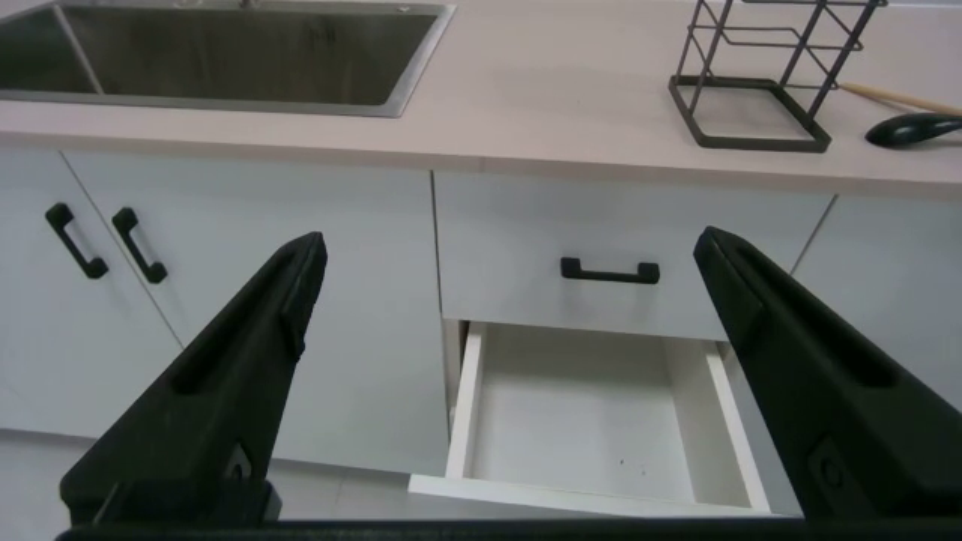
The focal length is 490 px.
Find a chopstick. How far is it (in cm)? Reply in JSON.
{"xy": [869, 92], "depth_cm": 54.8}
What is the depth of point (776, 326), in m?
0.098
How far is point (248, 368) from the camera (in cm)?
8.5
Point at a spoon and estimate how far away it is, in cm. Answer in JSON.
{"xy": [910, 128], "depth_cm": 44.4}
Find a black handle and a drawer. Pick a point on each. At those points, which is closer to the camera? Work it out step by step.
Black handle: pixel (125, 218), depth ≈ 52.2 cm
Drawer: pixel (598, 430), depth ≈ 67.4 cm
Comparison: 52.2 < 67.4
Closer: black handle
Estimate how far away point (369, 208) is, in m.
0.494
